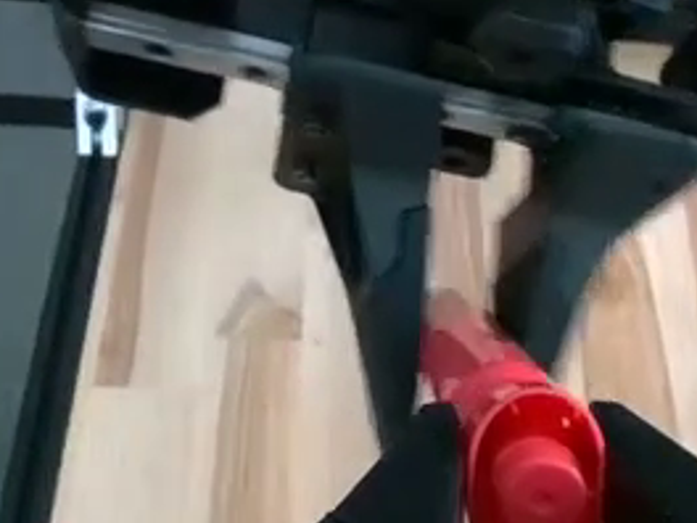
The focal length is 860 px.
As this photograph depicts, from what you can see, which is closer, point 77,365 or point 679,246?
point 77,365

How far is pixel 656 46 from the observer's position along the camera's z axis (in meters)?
0.523

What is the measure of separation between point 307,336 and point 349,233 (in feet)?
0.758

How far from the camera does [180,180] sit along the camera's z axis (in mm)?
453

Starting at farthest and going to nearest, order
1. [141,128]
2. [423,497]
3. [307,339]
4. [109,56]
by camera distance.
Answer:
[141,128] → [307,339] → [109,56] → [423,497]

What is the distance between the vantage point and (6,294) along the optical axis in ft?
4.298

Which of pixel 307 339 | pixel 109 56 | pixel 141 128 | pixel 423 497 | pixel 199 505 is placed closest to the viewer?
pixel 423 497

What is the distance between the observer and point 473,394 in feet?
0.344

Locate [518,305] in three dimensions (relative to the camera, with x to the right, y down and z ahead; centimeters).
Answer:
(3.6, 0.9, 17.8)

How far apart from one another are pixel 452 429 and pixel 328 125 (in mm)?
95

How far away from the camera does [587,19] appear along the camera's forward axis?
0.593 ft

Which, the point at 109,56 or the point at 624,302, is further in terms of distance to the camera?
the point at 624,302

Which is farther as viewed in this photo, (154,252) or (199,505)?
(154,252)

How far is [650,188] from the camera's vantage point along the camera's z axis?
17.6cm

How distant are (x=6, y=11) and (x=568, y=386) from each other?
1.501 m

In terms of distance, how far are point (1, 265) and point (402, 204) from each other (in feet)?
4.177

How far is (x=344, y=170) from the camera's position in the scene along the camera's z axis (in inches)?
6.97

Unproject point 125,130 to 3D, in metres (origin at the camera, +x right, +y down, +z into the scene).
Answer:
(-0.114, -0.067, 0.469)

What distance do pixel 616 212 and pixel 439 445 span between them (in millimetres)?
99

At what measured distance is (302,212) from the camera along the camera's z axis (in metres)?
0.443

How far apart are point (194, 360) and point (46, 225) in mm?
1057

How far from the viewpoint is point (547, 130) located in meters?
0.188

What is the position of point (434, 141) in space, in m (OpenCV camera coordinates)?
(0.018, -0.024, 0.174)
